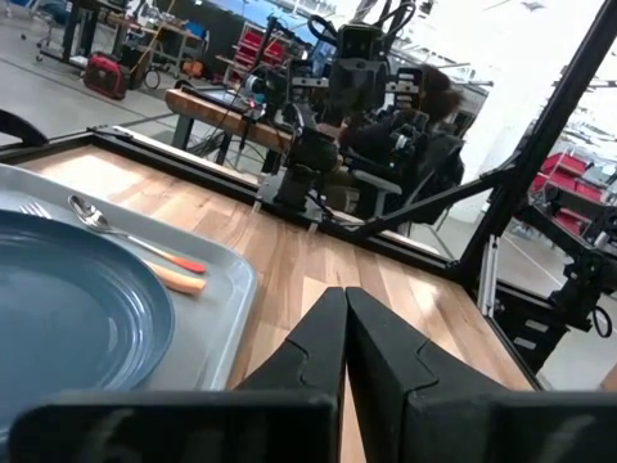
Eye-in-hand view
Q: Is it more than 0.4 meters from the camera to the point at (235, 184)? True or false?
A: True.
Q: How far would I have to move to get from the point at (312, 324) to the point at (79, 73) in a straight line? In m, please. Roughly is fine.
A: Around 6.05 meters.
Q: what is distance of the point at (391, 219) to the camera
In m, please. Roughly is fine.
A: Around 0.79 meters.
